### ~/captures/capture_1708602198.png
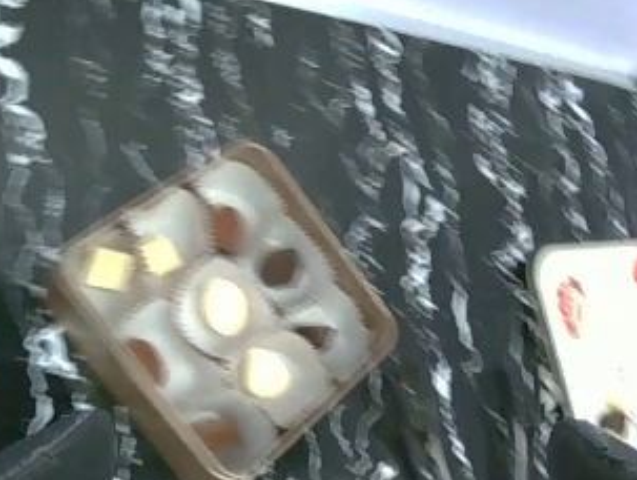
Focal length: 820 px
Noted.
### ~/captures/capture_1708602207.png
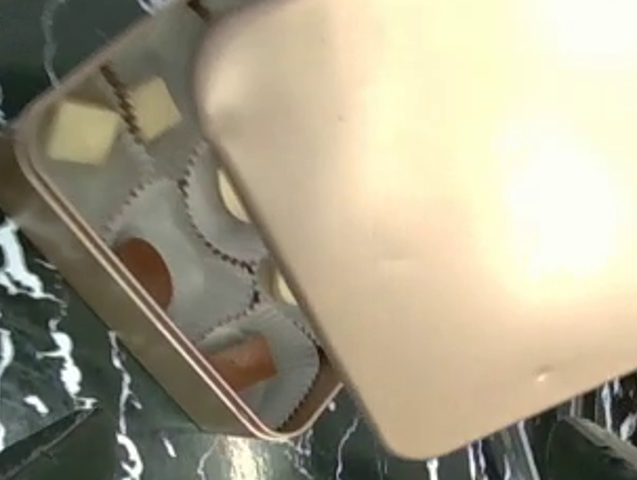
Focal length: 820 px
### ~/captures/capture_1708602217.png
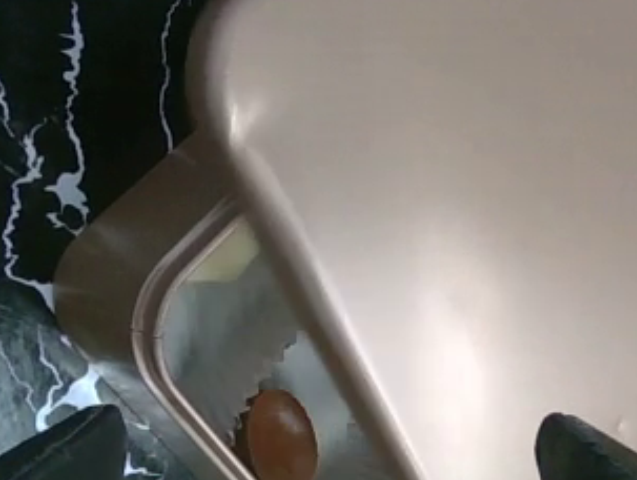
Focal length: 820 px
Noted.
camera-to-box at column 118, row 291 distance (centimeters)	19.1
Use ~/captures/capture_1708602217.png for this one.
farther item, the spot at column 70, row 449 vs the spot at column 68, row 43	spot at column 68, row 43
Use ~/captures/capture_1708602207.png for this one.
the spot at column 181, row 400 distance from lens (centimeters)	39.7
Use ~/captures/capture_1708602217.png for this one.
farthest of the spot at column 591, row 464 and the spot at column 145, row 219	spot at column 145, row 219
